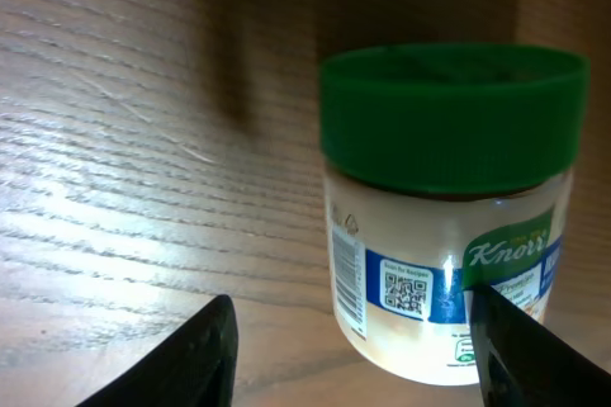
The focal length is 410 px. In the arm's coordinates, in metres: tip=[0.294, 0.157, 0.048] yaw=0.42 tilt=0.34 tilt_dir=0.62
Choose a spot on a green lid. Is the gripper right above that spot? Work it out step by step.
Green lid: at (453, 117)
Where the gripper would land: (289, 219)
Offset right in the image ~ 0.024 m
Offset up in the image ~ 0.047 m
Image right, in the arm's axes = (cos(yaw), sin(yaw)) = (cos(0.42), sin(0.42)) = (0.913, 0.408)
Image up, in the arm's axes = (-sin(yaw), cos(yaw)) = (-0.408, 0.913)
Move = offset right * image right + offset up * image up = 0.024 * (0.913, 0.408) + 0.047 * (-0.408, 0.913) = (0.003, 0.053) m
New position = tip + move = (0.294, 0.157) + (0.003, 0.053) = (0.297, 0.210) m
Distance to move = sqrt(0.003**2 + 0.053**2) = 0.053 m
Lined up (within 0.02 m)? 0.053 >= 0.02, so no
